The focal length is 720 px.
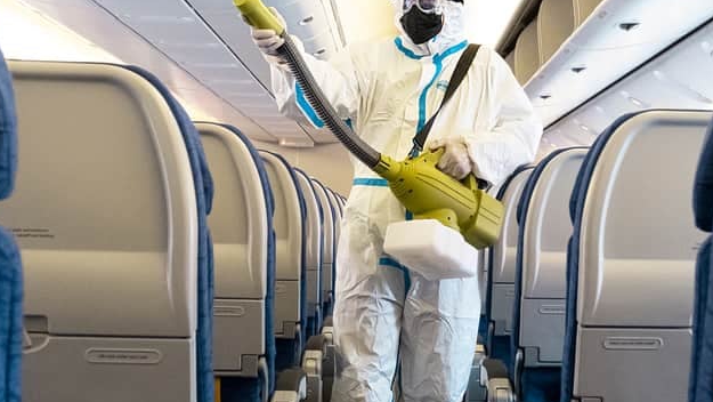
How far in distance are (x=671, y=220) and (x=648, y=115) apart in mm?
325

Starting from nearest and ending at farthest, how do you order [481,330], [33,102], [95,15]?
[33,102] < [481,330] < [95,15]

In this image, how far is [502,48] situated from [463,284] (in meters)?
9.70

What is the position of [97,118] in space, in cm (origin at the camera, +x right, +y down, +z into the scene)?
(-57, -18, 164)

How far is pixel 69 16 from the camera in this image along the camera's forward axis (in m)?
6.75

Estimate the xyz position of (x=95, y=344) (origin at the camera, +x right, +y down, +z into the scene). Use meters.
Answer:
(-0.60, 0.33, 1.69)

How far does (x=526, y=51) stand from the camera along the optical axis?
9.82 metres

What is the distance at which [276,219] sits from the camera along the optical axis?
3.89 meters

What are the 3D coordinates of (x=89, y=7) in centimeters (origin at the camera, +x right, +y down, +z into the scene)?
(-224, -162, 635)

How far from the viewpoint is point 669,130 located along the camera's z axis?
6.78 ft

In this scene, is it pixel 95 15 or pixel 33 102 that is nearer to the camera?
pixel 33 102

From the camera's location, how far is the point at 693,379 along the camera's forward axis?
1.14 m

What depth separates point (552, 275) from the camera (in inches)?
123

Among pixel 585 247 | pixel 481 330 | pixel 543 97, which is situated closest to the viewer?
pixel 585 247

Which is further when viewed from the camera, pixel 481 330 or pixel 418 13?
pixel 481 330

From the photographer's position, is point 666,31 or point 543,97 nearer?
point 666,31

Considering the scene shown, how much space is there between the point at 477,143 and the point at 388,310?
74 cm

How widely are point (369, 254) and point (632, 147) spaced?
3.77ft

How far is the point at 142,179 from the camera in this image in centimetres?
165

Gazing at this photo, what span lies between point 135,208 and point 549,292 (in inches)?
79.4

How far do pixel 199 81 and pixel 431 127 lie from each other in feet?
24.7

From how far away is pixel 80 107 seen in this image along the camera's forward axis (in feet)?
5.40

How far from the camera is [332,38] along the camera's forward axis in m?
7.92
